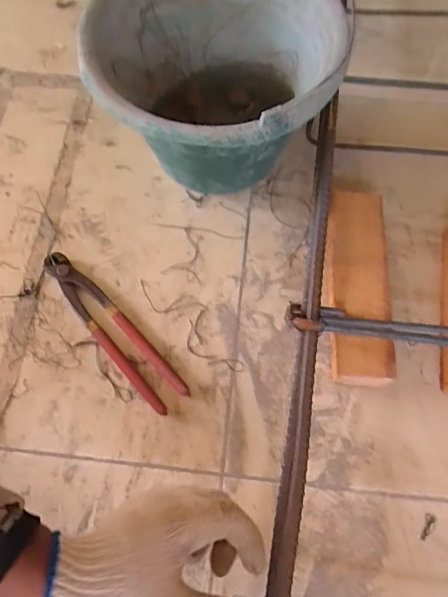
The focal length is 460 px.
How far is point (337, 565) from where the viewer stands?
437mm

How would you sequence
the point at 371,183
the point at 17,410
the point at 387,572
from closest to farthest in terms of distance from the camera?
1. the point at 387,572
2. the point at 17,410
3. the point at 371,183

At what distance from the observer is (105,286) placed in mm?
546

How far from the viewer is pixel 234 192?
0.59 m

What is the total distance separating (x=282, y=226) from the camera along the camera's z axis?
1.884 ft

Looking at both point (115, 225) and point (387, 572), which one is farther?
point (115, 225)

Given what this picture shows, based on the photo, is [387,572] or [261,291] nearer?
[387,572]

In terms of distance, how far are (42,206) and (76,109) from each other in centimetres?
16.4

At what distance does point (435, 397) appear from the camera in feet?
1.62

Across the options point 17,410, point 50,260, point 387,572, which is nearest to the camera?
point 387,572

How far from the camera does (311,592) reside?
1.409ft

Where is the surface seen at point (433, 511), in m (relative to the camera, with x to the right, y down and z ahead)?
(0.206, 0.210, 0.452)

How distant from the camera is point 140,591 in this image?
1.012 feet

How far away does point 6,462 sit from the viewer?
468 mm

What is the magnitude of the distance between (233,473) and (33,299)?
0.980 ft

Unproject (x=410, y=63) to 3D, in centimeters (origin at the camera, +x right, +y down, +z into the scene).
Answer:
(26.9, -33.9, 66.2)

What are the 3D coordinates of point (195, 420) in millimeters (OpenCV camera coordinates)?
(-31, 129, 485)

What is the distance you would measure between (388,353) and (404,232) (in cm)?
18.7

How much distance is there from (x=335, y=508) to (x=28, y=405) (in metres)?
0.34

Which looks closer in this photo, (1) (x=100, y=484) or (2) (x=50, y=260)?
(1) (x=100, y=484)

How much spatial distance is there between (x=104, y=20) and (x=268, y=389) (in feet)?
1.47

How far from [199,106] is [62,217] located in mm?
240

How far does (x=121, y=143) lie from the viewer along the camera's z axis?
2.041 feet
